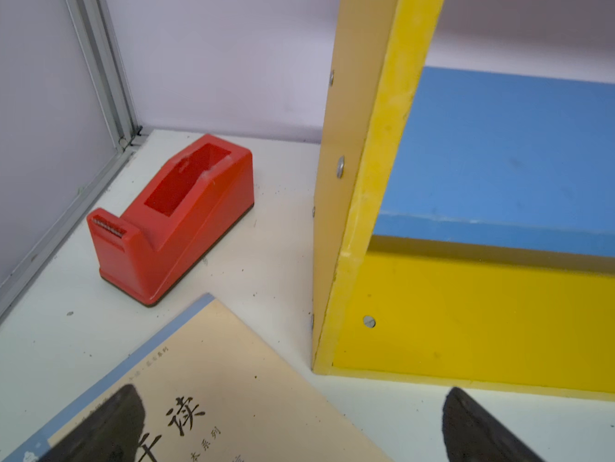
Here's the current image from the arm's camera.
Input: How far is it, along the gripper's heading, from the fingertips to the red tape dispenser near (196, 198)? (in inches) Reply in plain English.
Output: The fingertips would draw even with the red tape dispenser near (196, 198) after a forward move of 7 inches.
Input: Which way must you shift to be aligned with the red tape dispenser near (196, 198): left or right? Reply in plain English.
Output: In the photo, the red tape dispenser near (196, 198) is found to the left of the gripper.
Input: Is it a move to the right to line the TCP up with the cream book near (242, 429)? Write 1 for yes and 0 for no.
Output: 0
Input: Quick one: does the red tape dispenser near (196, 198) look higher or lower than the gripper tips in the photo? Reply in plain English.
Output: In the photo, the red tape dispenser near (196, 198) appears higher than the gripper tips.
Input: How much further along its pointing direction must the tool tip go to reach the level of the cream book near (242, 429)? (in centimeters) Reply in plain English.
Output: In the pointing direction, the distance still to close between the jaws and the cream book near (242, 429) is 6 centimeters.
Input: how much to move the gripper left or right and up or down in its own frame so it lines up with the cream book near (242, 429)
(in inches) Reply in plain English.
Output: The alignment correction needed for the cream book near (242, 429) in the gripper's frame is 1 inch left and 4 inches down.
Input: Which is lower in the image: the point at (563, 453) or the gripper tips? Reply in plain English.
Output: The point at (563, 453) is lower in the image.
